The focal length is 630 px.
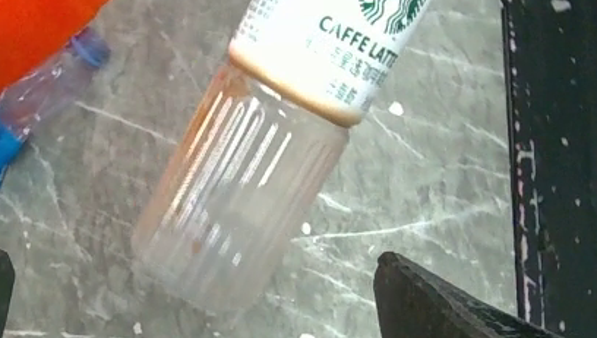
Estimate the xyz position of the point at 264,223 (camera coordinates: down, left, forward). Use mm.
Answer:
(18, 12, 206)

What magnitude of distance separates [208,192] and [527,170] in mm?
288

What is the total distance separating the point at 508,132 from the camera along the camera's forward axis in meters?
0.443

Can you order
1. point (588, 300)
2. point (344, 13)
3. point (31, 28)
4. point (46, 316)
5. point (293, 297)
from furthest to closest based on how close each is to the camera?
point (31, 28), point (46, 316), point (293, 297), point (588, 300), point (344, 13)

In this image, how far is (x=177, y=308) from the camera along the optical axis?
0.446 m

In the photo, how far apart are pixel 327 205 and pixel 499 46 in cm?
16.4

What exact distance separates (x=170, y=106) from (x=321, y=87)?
32.7 centimetres

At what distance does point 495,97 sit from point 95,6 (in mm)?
339

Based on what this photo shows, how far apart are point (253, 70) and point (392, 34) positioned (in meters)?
0.043

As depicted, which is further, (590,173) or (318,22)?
(590,173)

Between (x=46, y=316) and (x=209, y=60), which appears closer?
(x=46, y=316)

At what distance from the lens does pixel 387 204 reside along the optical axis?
44.2 centimetres

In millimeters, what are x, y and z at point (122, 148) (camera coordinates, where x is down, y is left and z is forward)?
(-17, 143, 498)

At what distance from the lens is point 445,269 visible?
420mm

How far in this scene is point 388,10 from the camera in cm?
19.2

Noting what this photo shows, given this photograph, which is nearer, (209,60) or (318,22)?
(318,22)

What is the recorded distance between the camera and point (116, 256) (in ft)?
1.534

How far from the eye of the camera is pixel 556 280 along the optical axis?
0.405 metres

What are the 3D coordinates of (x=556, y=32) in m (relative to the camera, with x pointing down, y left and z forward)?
(-0.092, -0.174, 0.457)

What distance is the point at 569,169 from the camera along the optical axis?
16.74 inches

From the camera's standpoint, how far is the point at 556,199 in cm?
42.1

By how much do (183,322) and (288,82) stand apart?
292 millimetres

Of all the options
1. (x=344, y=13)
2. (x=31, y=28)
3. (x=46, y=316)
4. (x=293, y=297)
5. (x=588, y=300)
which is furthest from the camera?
(x=31, y=28)
